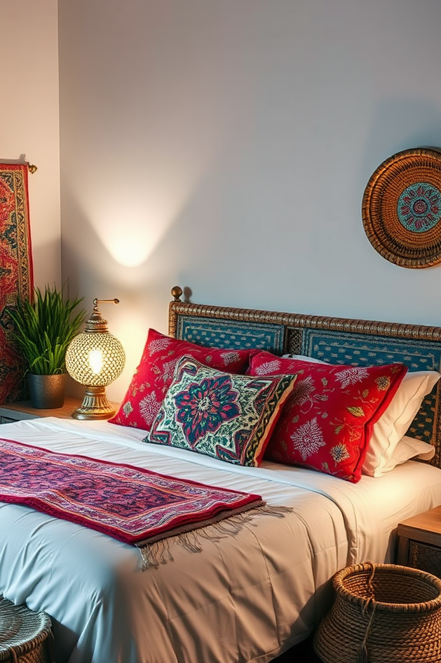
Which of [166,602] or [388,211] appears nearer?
[166,602]

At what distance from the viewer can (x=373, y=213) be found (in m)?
3.72

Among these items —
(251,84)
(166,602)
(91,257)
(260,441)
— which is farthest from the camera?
(91,257)

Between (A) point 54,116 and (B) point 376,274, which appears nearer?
(B) point 376,274

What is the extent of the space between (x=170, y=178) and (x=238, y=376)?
1350mm

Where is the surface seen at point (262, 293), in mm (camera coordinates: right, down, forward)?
(192, -175, 4168)

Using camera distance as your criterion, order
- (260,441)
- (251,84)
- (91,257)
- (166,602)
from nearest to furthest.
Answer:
(166,602) → (260,441) → (251,84) → (91,257)

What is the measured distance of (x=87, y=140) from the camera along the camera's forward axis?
4.82 m

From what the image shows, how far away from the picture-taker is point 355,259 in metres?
3.83

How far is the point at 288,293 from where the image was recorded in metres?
4.07

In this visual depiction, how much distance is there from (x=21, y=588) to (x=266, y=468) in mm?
1146

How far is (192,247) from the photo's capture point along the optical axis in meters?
4.42

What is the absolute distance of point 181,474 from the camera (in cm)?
322

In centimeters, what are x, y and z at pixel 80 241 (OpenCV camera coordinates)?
(-77, -49, 494)

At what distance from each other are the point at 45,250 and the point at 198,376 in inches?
66.9

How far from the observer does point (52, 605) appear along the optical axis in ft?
7.82

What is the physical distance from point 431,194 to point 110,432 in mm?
1651

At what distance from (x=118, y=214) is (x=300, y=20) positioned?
140cm

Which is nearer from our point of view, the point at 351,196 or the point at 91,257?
the point at 351,196

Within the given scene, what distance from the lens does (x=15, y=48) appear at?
15.4 feet

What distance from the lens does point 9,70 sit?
15.3 ft

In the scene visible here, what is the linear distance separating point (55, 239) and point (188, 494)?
8.18 ft

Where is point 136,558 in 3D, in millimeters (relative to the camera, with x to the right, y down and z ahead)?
(-221, 596, 2373)
